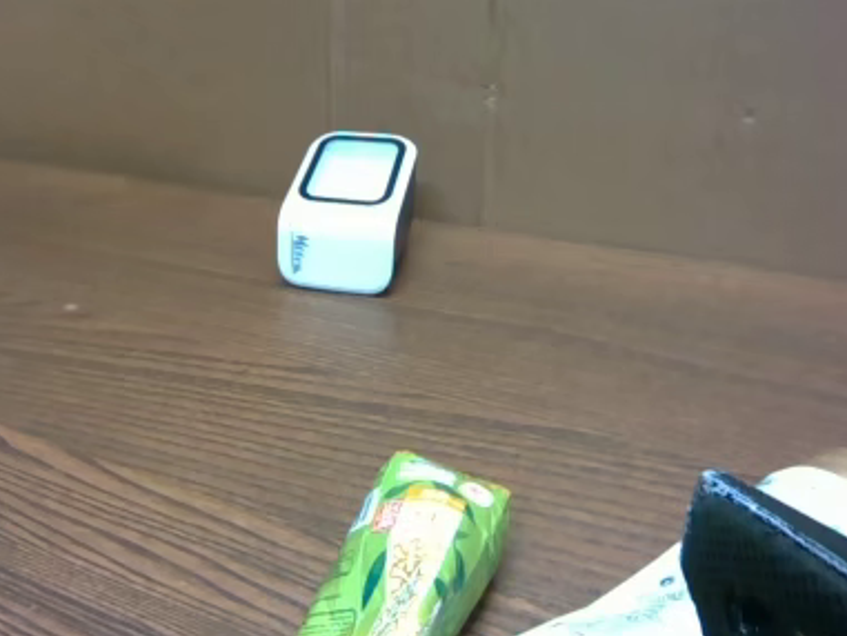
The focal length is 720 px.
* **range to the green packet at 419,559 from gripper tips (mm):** 190
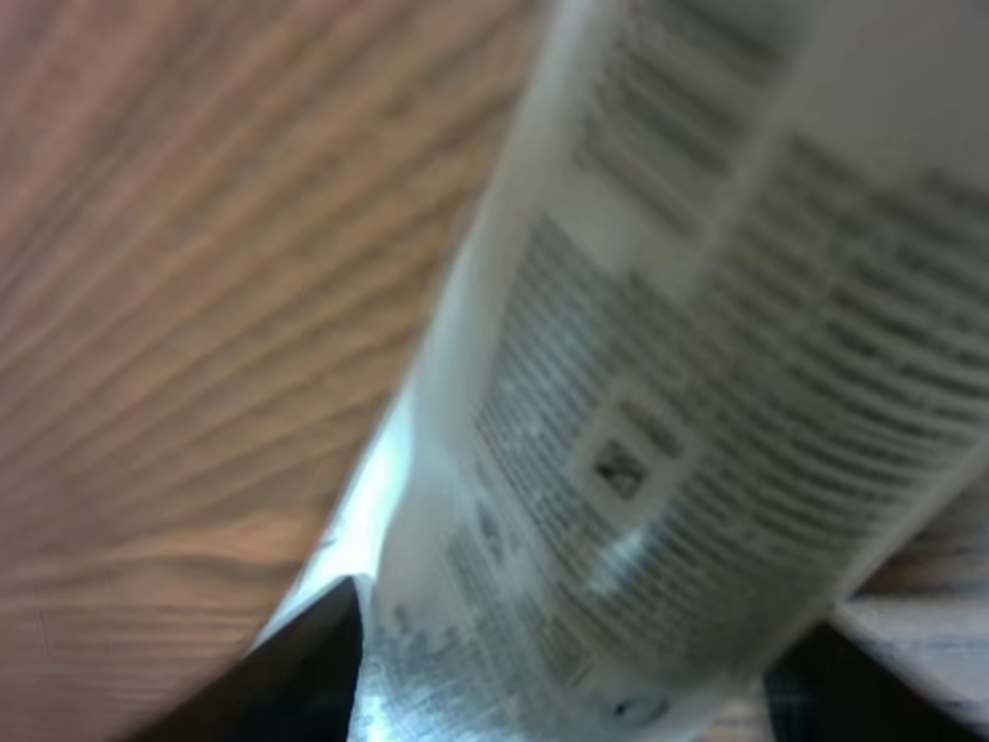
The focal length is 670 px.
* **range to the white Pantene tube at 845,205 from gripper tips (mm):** 66
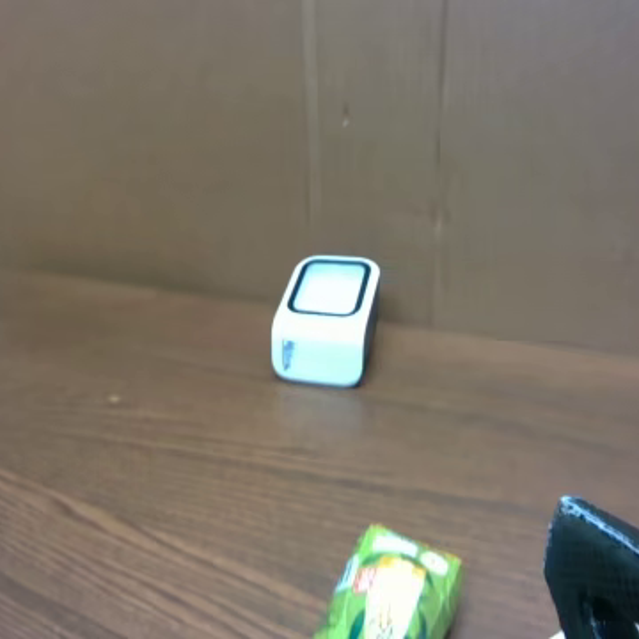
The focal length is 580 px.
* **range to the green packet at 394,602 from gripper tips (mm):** 221
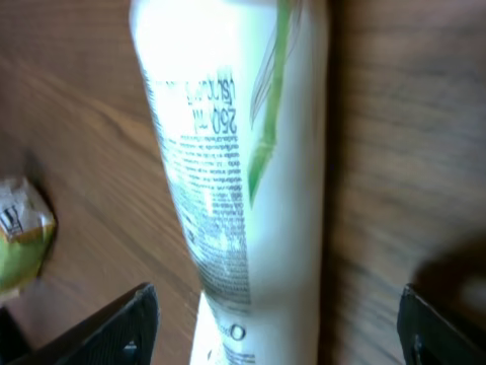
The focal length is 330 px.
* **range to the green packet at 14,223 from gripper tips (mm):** 245
